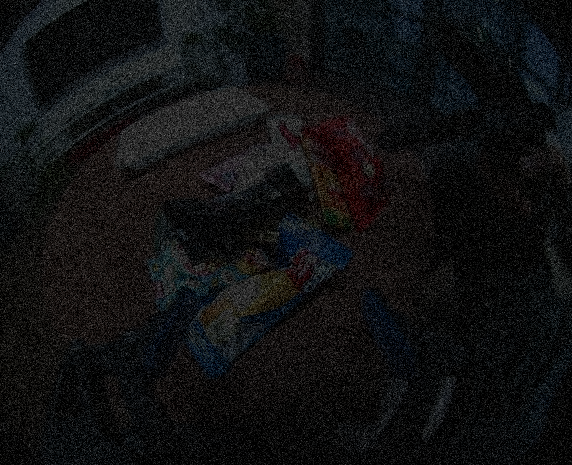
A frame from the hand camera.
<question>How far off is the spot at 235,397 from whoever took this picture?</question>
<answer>0.129m</answer>
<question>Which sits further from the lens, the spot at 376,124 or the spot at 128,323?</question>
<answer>the spot at 376,124</answer>
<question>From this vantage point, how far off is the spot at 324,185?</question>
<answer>0.214m</answer>
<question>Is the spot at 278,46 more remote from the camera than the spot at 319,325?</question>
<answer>yep</answer>
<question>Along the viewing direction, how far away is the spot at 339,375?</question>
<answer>0.134m</answer>
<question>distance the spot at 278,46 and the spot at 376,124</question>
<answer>2.040m</answer>
